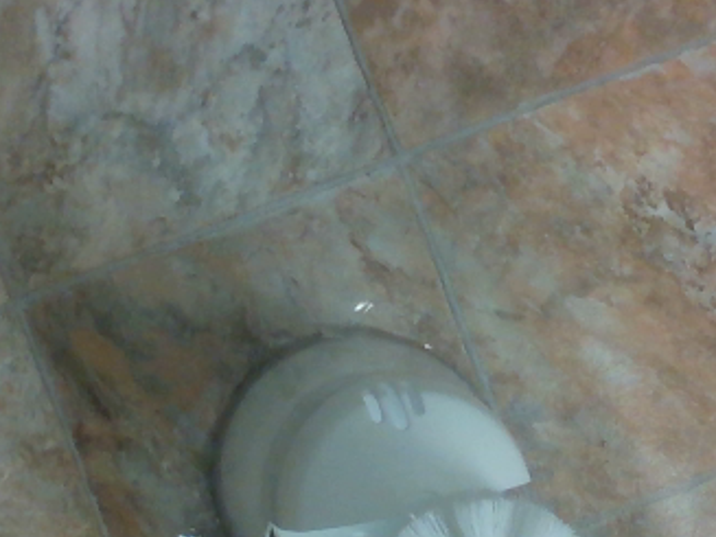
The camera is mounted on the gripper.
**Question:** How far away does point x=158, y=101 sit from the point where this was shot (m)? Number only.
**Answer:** 0.64

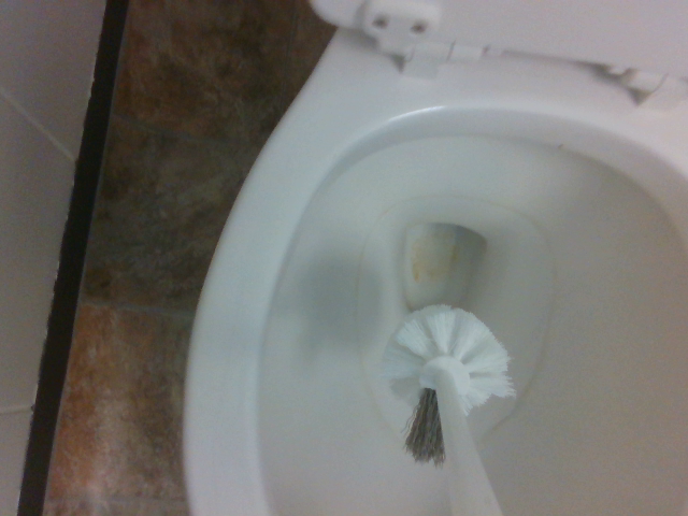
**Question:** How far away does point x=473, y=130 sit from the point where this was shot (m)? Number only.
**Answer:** 0.40

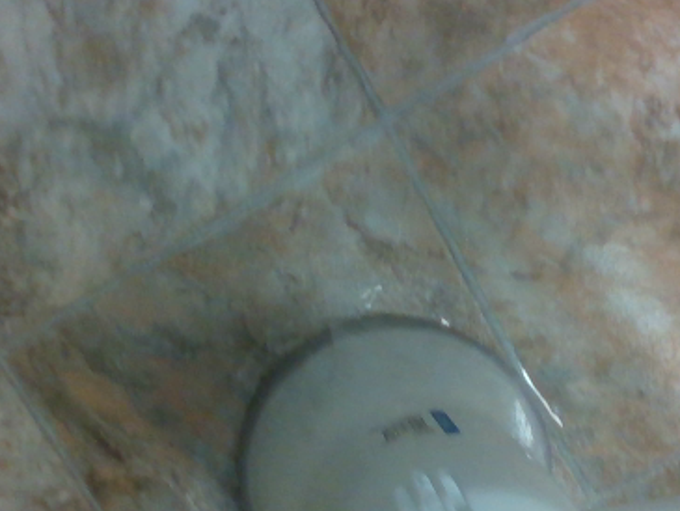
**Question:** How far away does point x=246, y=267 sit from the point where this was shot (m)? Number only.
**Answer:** 0.49

